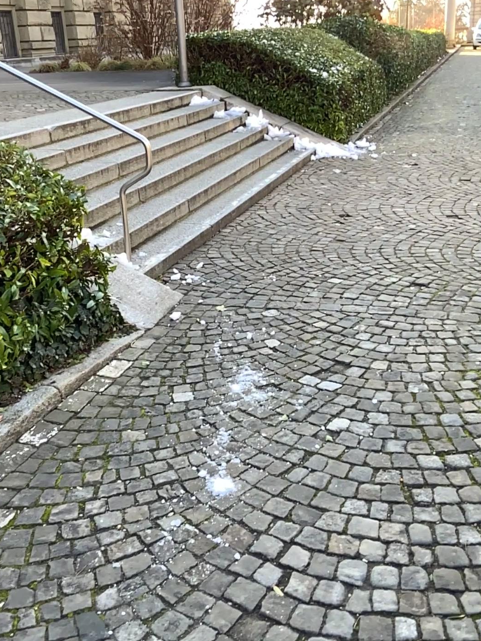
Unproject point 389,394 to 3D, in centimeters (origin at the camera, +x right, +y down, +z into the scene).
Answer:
(70, 35, 343)

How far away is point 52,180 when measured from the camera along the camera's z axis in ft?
13.2

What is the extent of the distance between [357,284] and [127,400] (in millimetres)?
2027

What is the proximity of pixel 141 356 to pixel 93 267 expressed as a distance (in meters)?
0.58

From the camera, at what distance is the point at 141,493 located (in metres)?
2.79

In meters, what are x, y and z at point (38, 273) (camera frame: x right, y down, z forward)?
(-1.00, -0.23, 3.62)

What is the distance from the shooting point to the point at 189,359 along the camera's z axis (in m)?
3.92

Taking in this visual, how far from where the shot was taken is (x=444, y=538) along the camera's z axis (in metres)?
2.44

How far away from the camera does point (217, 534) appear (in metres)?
2.52

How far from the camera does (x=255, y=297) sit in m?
4.77

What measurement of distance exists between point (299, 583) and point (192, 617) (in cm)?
35

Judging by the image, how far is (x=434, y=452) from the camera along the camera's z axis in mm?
2940

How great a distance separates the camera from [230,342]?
4117 mm

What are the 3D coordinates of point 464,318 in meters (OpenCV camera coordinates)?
(1.32, -0.01, 4.26)

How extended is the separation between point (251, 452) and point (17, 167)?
2.12m

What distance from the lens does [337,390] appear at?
3.49 m
